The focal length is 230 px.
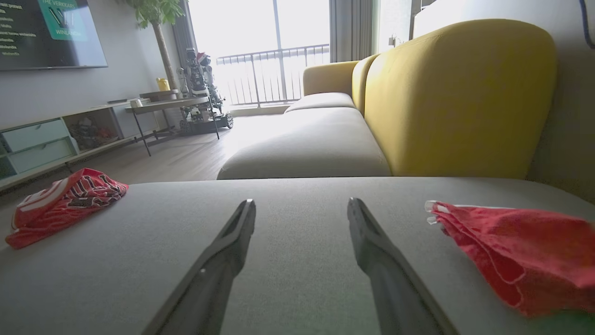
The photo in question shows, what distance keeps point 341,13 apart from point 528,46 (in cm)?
293.0

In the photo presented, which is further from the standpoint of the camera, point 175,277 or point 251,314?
point 175,277

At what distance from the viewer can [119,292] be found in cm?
26.5

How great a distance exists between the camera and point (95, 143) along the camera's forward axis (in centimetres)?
200.4

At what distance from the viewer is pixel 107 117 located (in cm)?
205.6

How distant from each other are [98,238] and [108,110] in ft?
7.375

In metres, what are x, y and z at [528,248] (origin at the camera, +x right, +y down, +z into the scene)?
(0.226, 0.081, 0.217)

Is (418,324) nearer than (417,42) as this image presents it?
Yes

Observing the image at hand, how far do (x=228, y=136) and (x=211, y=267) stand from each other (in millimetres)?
2501

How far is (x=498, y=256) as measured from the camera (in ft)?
0.688

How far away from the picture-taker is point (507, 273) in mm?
200

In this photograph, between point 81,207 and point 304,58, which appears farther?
point 304,58

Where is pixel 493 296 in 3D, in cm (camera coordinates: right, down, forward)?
(19.1, 12.8, 21.8)

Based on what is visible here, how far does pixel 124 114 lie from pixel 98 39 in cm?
77.8

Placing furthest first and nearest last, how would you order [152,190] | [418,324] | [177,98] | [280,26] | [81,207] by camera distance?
[280,26]
[177,98]
[152,190]
[81,207]
[418,324]

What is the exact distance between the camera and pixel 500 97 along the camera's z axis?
46.9cm

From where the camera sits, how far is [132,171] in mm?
1755

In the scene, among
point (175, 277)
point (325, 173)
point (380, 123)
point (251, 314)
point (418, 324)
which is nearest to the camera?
point (418, 324)

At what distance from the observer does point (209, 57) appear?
2.747 metres

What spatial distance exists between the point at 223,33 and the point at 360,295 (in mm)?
3684

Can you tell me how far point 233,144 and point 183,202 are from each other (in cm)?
174.4

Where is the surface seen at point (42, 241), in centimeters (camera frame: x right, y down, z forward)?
(-45.4, 13.4, 38.2)

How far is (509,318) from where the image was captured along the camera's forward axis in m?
0.196
